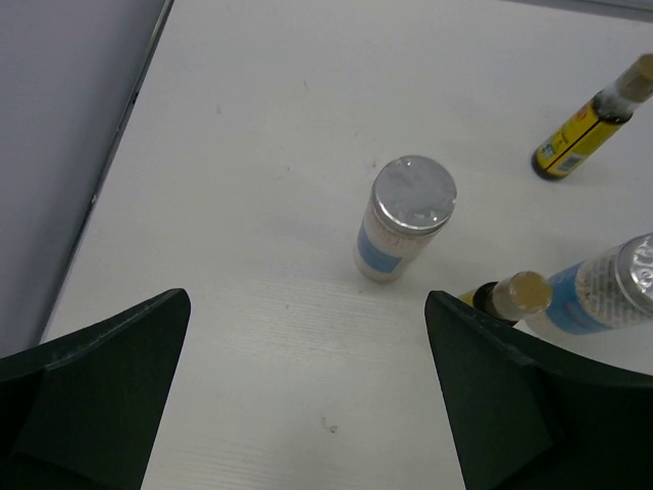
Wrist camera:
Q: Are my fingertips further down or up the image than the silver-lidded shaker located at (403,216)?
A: The fingertips are further down in the image.
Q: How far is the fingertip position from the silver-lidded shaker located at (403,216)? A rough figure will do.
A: 13 centimetres in a straight line.
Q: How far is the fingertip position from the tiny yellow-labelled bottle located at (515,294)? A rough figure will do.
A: 16 centimetres in a straight line.
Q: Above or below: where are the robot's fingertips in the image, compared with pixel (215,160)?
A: The robot's fingertips appear below pixel (215,160) in the image.
